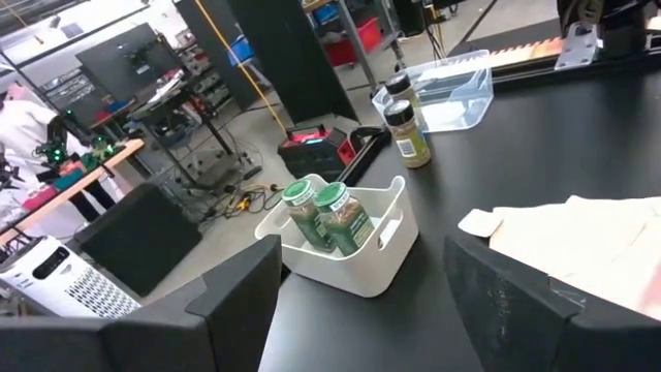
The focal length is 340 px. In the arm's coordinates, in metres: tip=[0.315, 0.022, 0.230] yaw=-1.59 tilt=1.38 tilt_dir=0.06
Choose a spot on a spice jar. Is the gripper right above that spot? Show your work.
Spice jar: at (345, 218)
Spot straight below the gripper: below the image
Offset right in the image ~ -0.064 m
Offset up in the image ~ 0.239 m
Image right, in the arm's axes = (cos(yaw), sin(yaw)) = (cos(-1.59), sin(-1.59)) = (-0.019, -1.000)
Image up, in the arm's axes = (-sin(yaw), cos(yaw)) = (1.000, -0.019)
Move = offset right * image right + offset up * image up = -0.064 * (-0.019, -1.000) + 0.239 * (1.000, -0.019) = (0.240, 0.059) m
New position = tip + move = (0.315, 0.022) + (0.240, 0.059) = (0.555, 0.081) m
Distance to move = sqrt(0.240**2 + 0.059**2) = 0.247 m
Lined up (within 0.02 m)? 0.247 >= 0.02, so no
